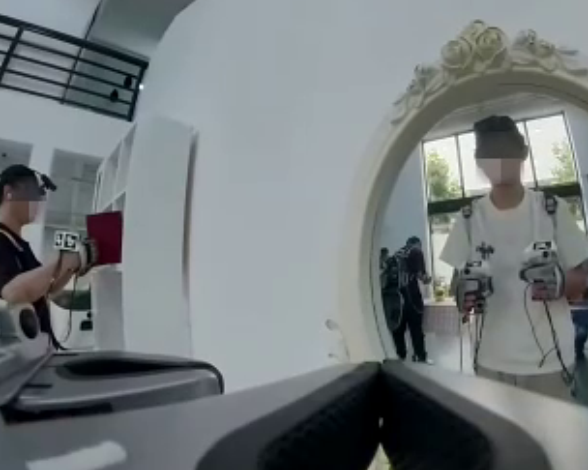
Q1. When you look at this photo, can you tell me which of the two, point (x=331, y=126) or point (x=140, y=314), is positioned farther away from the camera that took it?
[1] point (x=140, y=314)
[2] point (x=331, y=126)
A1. 1

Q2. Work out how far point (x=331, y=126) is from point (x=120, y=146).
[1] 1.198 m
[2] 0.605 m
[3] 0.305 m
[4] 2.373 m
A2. 1

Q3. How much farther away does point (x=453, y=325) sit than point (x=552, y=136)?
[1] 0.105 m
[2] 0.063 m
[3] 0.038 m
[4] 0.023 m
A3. 1

